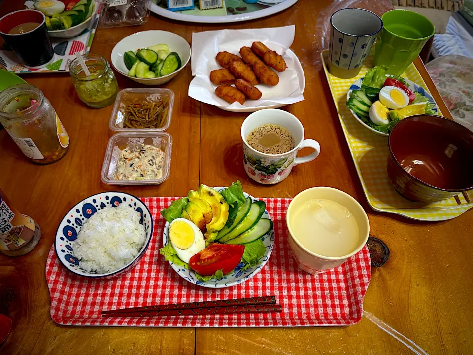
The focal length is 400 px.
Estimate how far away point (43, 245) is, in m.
0.536
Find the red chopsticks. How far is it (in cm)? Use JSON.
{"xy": [202, 307], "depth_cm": 47.3}
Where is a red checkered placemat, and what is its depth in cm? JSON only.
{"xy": [174, 288], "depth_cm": 49.7}
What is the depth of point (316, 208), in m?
0.492
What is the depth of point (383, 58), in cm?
70.8
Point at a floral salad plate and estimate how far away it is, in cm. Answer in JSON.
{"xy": [237, 270], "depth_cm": 48.1}
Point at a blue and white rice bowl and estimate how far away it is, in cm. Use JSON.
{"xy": [83, 217], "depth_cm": 52.4}
